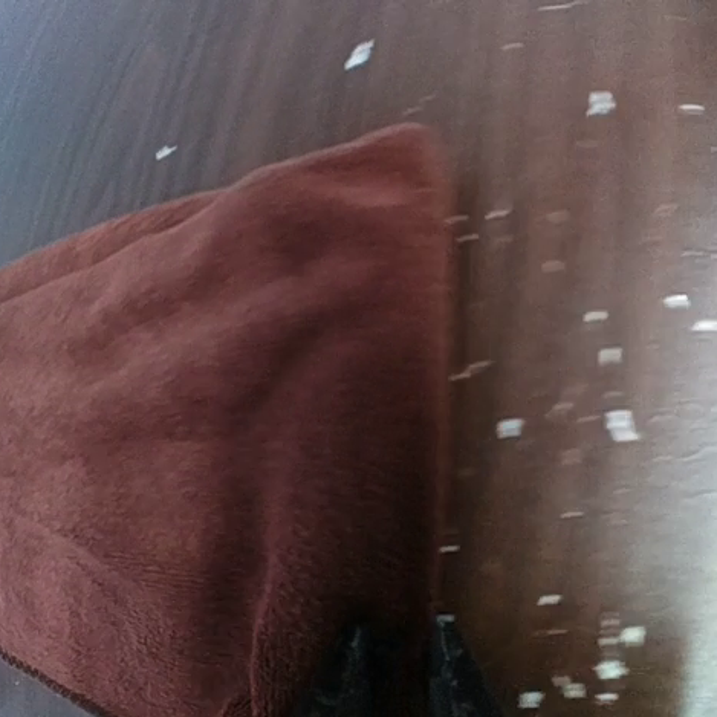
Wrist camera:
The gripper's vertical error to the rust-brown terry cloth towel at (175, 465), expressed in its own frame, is 2.0 cm up.
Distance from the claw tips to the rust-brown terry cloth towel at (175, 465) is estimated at 6.8 cm.
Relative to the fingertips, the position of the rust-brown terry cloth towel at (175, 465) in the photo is higher.
